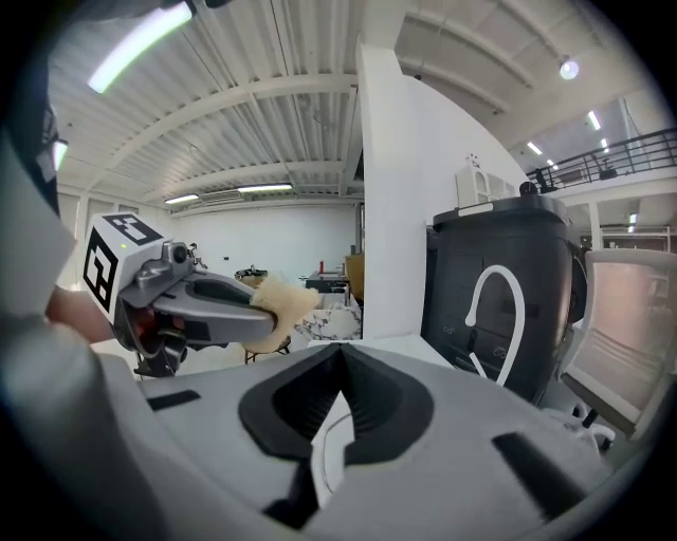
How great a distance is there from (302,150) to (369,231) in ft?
8.52

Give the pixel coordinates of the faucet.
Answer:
(518, 311)

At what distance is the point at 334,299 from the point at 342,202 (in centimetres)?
344.0

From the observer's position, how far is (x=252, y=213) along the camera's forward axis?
13.527ft

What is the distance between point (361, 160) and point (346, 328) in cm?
291.8

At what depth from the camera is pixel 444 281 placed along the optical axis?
2.050ft

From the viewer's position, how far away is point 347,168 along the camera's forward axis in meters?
2.68

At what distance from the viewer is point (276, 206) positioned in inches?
163.40

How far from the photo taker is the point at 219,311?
0.10m

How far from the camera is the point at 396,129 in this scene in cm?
62.1

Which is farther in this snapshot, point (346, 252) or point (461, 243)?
point (346, 252)

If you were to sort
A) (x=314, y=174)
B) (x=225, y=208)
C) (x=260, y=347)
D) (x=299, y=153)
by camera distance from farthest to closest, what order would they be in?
(x=225, y=208), (x=314, y=174), (x=299, y=153), (x=260, y=347)

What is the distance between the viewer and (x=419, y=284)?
67.2cm

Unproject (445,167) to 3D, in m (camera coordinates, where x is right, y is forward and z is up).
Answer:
(1.307, 1.624, 1.216)

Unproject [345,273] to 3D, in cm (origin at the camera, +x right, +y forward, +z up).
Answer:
(3.5, 211.2, -13.4)

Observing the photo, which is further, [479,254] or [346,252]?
[346,252]

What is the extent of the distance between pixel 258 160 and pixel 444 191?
3.21 metres

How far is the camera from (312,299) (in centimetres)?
14.2
